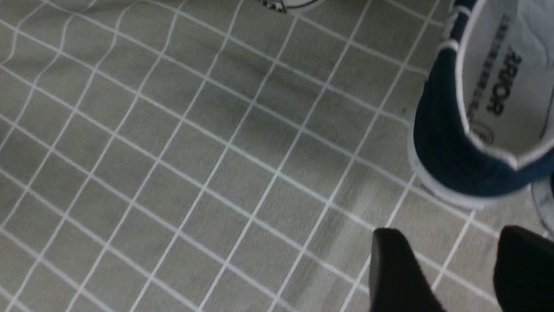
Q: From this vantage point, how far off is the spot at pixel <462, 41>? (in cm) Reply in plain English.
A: The distance between the lens and the spot at pixel <462, 41> is 17.5 centimetres.
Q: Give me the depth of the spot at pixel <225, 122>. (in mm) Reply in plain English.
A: The depth of the spot at pixel <225, 122> is 346 millimetres.
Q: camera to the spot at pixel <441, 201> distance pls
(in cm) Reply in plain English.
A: The spot at pixel <441, 201> lies at roughly 30.2 centimetres from the camera.
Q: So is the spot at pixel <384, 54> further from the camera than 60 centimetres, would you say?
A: No.
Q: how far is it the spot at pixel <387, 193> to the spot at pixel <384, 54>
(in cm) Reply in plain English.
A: The straight-line distance between the spot at pixel <387, 193> and the spot at pixel <384, 54> is 11.2 centimetres.
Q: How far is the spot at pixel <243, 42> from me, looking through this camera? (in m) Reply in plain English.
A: The spot at pixel <243, 42> sits 0.358 metres from the camera.
